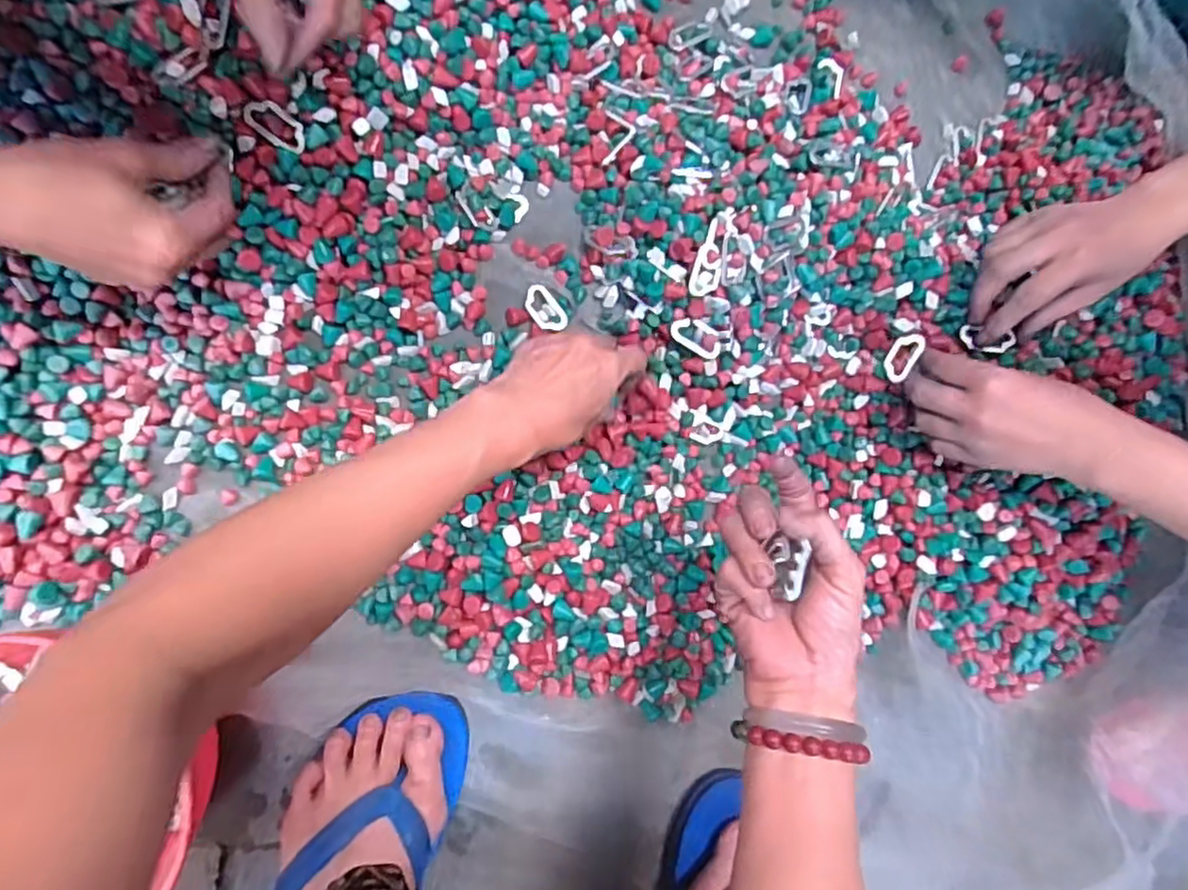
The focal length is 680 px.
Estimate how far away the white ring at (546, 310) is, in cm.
51.9
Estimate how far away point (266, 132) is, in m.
0.436
